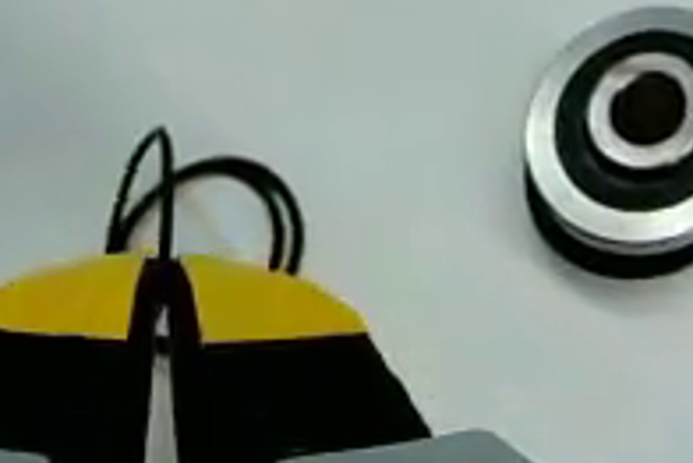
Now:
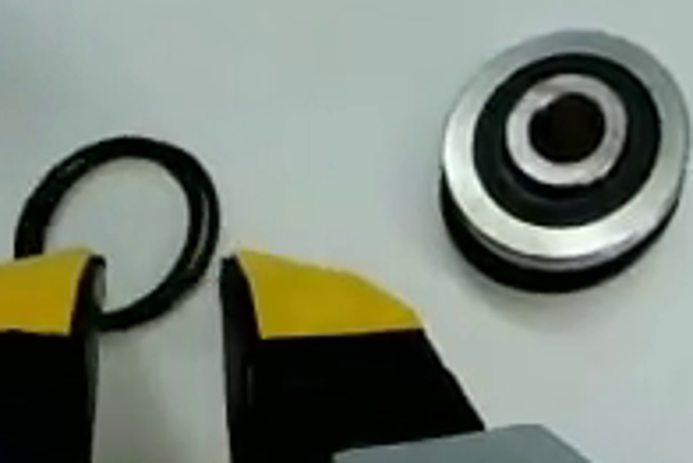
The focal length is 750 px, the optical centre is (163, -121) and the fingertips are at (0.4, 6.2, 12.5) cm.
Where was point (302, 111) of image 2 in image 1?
[374, 113]
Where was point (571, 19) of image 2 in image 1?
out of view
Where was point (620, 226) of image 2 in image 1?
out of view
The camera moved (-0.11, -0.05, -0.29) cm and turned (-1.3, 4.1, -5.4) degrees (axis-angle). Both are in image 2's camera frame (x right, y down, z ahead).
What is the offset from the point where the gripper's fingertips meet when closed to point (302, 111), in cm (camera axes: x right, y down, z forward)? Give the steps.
Same point in image 1: (374, 113)
Lens distortion: too large to triangulate
Estimated depth ≈ 15.1 cm
Right of the camera ≈ 2.9 cm
Down from the camera ≈ 4.9 cm
Offset = (right, down, depth) − fingertips = (2.9, 4.9, 15.1) − (0.4, 6.2, 12.5) = (2.5, -1.3, 2.6) cm
Between the fingers? no
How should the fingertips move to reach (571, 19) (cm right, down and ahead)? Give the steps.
Same point in image 1: out of view, so can't triangulate
Estimated depth ≈ 13.6 cm
Right of the camera ≈ 8.4 cm
Down from the camera ≈ 2.9 cm
Offset = (right, down, depth) − fingertips = (8.4, 2.9, 13.6) − (0.4, 6.2, 12.5) = (8.0, -3.3, 1.1) cm
Between the fingers? no
